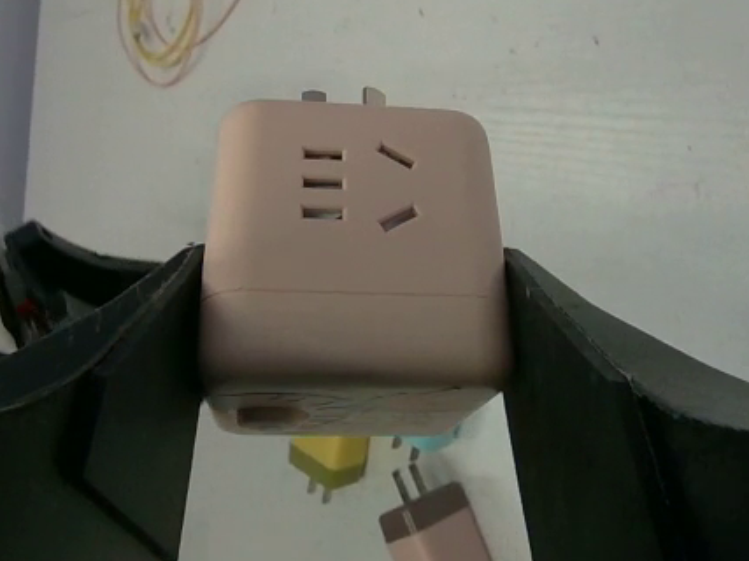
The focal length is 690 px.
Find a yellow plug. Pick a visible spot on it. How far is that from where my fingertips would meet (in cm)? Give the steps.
Where the fingertips would meet: pixel (354, 265), depth ≈ 14.9 cm
Yellow plug: pixel (334, 461), depth ≈ 37.5 cm
Ahead = object depth - fingertip depth = 37.5 - 14.9 = 22.6 cm
Right of the fingertips ≈ -1.3 cm
Down from the fingertips ≈ 13.4 cm
Distance = √(ahead² + right² + down²) = √(22.6² + (-1.3)² + 13.4²) = 26.3 cm
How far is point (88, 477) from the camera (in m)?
0.08
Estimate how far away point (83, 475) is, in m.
0.08
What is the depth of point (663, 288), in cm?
28.2
